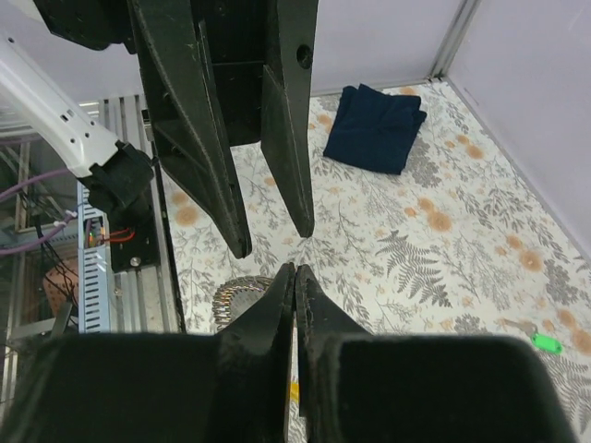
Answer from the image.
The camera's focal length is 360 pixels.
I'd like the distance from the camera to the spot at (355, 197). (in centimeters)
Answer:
67.2 centimeters
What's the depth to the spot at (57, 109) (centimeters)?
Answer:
41.5 centimeters
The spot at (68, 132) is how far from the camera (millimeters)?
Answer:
427 millimeters
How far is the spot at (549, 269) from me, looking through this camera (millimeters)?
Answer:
635 millimeters
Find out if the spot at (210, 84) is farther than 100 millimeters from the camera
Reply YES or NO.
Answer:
YES
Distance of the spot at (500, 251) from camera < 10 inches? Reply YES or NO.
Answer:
NO
